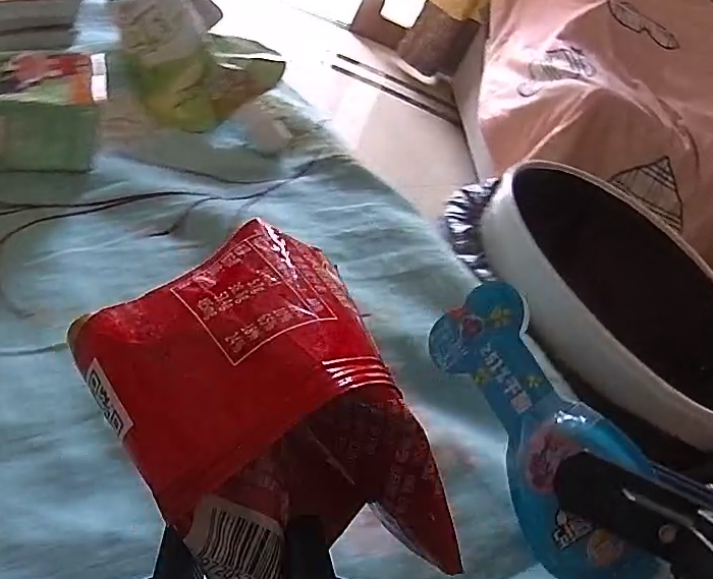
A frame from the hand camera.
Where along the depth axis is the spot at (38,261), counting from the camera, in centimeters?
19.4 cm

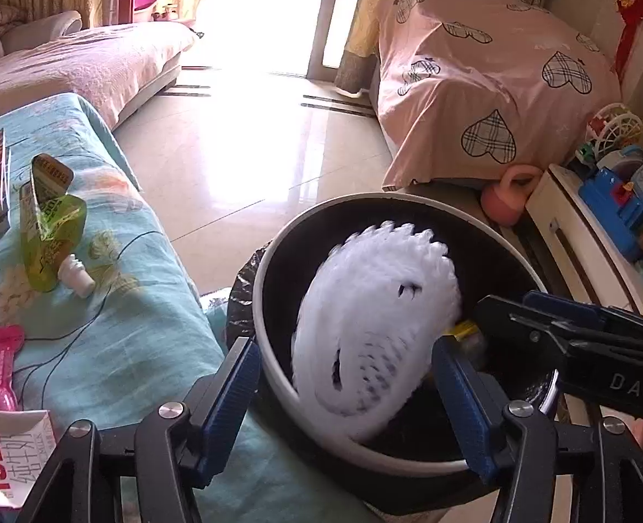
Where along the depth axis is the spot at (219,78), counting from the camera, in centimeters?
175.7 cm

